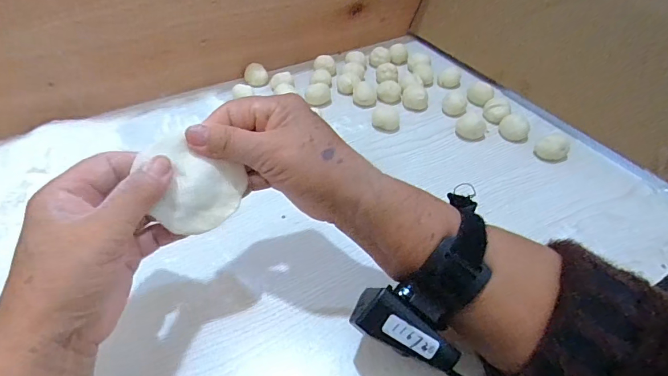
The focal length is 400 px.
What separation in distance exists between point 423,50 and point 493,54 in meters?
0.094

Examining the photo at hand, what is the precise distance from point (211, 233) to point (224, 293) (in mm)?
66

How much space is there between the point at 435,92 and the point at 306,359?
0.378 m

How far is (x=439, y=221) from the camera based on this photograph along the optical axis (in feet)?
0.849

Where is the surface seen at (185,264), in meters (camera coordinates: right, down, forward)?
(-0.130, 0.066, 0.353)

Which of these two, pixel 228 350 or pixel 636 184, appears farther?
pixel 636 184

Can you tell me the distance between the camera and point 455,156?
17.78 inches

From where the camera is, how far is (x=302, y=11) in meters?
0.533

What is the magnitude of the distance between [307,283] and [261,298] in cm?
4.0

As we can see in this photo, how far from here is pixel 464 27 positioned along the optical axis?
0.571 meters

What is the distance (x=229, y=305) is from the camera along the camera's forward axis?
32.9 centimetres

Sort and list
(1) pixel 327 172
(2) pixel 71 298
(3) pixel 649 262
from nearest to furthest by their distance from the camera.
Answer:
(2) pixel 71 298, (1) pixel 327 172, (3) pixel 649 262

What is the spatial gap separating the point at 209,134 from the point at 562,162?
1.243ft

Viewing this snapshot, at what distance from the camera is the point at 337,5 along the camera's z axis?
545 mm

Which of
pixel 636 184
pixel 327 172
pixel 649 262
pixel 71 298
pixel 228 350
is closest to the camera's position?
pixel 71 298

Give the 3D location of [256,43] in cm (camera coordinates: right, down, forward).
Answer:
(-10.2, -19.0, 53.2)

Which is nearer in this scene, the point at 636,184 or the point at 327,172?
the point at 327,172

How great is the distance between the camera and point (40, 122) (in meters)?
0.453

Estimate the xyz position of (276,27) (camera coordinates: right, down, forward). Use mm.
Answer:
(-76, -212, 531)

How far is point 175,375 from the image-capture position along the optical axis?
293mm

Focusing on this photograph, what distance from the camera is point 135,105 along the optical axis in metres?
0.498

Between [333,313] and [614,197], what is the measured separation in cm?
31.2

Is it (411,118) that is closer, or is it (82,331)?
(82,331)
